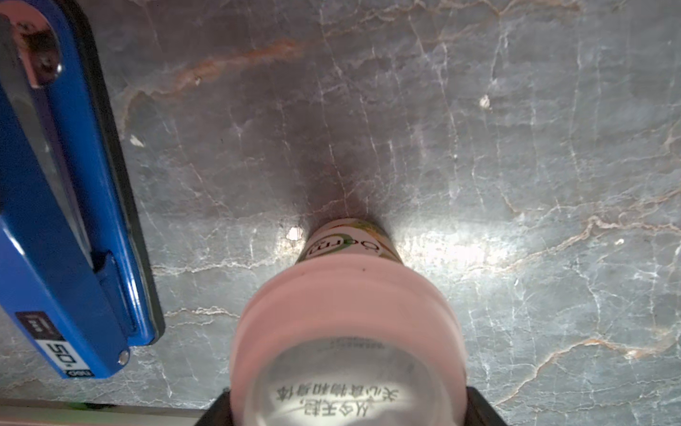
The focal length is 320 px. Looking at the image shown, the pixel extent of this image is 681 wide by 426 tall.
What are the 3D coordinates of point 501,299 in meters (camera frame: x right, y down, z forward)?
(0.085, 0.043, 0.165)

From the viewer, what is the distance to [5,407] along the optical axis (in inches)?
7.86

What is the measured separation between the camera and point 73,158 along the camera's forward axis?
14.0 centimetres

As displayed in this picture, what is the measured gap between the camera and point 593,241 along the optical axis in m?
0.154

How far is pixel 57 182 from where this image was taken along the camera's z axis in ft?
0.437

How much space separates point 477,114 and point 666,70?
0.077 m

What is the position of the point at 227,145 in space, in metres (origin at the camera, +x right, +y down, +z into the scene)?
(-0.051, -0.028, 0.146)

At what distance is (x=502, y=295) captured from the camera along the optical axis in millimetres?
165

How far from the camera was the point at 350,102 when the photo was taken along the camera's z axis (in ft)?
0.456

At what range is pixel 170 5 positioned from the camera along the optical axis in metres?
0.131

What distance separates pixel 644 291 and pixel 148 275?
10.06 inches

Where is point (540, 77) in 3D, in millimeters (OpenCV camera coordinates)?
(83, -52, 133)

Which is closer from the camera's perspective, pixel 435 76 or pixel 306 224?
pixel 435 76

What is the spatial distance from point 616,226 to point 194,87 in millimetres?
203

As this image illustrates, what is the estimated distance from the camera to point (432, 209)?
0.152 meters

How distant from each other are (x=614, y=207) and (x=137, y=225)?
0.228 m

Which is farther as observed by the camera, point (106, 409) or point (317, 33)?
point (106, 409)

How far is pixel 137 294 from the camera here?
0.161 m

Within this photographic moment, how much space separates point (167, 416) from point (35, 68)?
0.616 ft

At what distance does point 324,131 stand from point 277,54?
34mm
